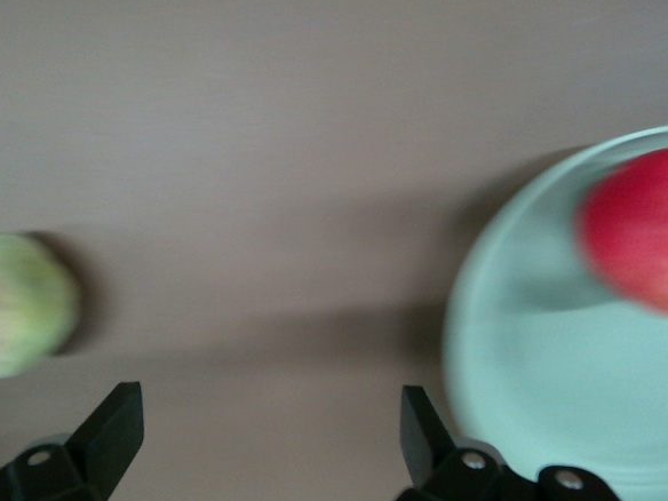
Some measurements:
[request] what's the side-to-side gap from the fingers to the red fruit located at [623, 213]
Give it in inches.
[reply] That's 6.0 inches right.
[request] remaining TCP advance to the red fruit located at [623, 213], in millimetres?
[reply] Around 38 millimetres to go.
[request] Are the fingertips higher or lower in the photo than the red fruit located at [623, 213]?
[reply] The fingertips are lower in the photo.
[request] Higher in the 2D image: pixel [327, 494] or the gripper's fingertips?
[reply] In the 2D image, the gripper's fingertips appear higher than pixel [327, 494].
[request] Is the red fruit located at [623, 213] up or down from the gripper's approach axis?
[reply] Move the gripper up.
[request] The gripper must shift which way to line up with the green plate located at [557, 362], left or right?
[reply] The green plate located at [557, 362]? right.
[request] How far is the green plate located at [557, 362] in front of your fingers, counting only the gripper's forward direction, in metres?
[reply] 0.087 metres in the pointing direction.
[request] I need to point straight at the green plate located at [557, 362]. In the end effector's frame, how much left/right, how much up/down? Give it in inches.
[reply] Go 6.2 inches right and 1.0 inches down.
